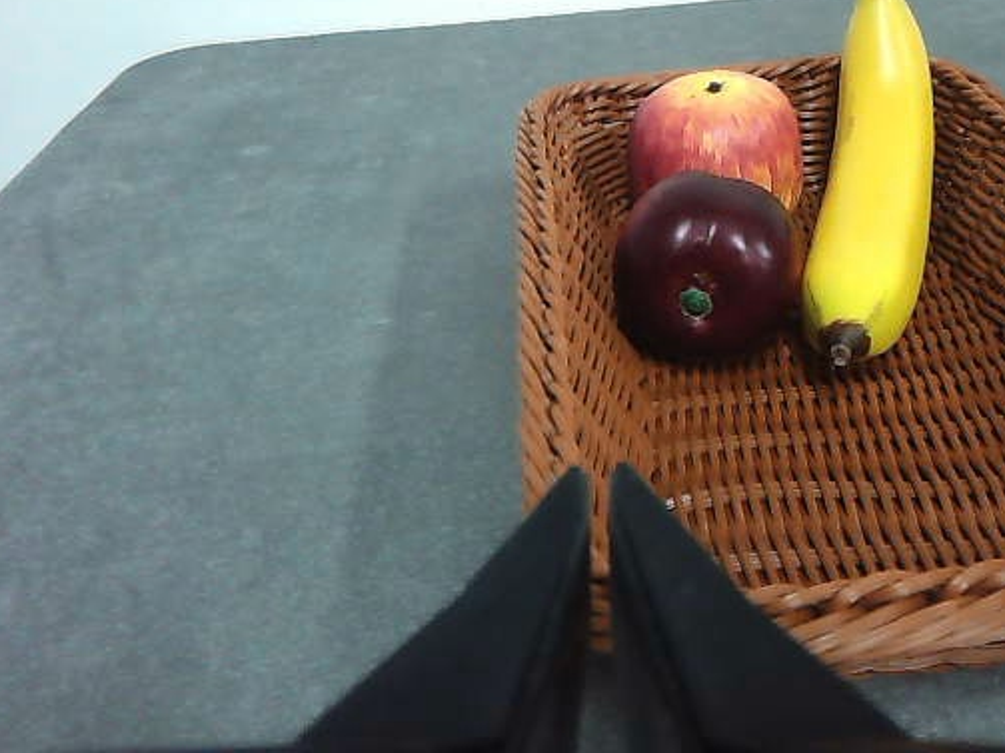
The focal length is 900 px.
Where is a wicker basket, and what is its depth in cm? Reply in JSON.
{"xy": [996, 494], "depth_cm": 25.9}
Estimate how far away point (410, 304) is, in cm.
37.6
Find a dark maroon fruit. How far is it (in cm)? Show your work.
Location: (702, 272)
Opposite edges: (705, 174), (705, 358)
Span in the image = 358 − 174 = 184 px
Physical span ≈ 6.1 cm
Distance from the camera = focal length × physical span ÷ span in the image = 900 × 6.1 ÷ 184 = 29.8 cm
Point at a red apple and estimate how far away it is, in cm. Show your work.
Location: (716, 122)
Opposite edges: (631, 129), (799, 142)
Span in the image = √((799 − 631)² + (142 − 129)²) = 169 px
Physical span ≈ 6.4 cm
Distance from the camera = focal length × physical span ÷ span in the image = 900 × 6.4 ÷ 169 = 34.1 cm
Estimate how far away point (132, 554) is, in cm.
27.2
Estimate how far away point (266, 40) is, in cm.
68.8
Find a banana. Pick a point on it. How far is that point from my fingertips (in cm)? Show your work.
Where the fingertips would meet: pixel (607, 492), depth ≈ 12.3 cm
Banana: pixel (862, 274), depth ≈ 28.7 cm
Ahead = object depth − fingertip depth = 28.7 − 12.3 = 16.4 cm
Right of the fingertips ≈ 8.2 cm
Down from the fingertips ≈ -3.0 cm
Straight-line distance = √(ahead² + right² + down²) = √(16.4² + 8.2² + (-3.0)²) = 18.6 cm
